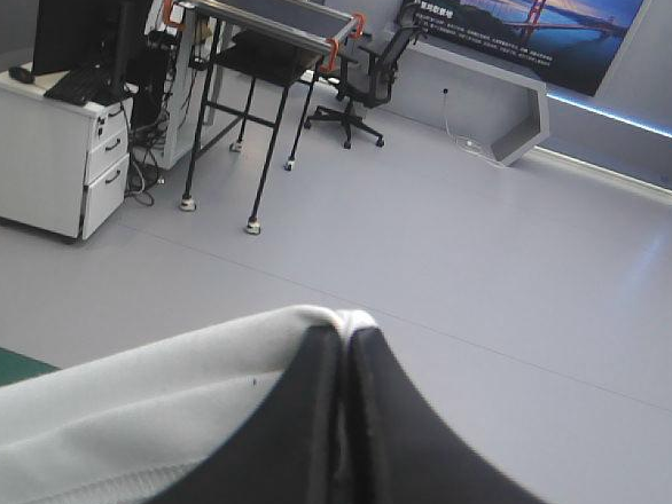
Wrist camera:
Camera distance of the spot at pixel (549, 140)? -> About 14.8 ft
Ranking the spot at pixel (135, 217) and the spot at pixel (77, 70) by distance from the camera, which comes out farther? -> The spot at pixel (135, 217)
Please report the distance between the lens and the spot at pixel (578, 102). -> About 14.3 ft
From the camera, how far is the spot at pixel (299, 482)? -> About 0.2 ft
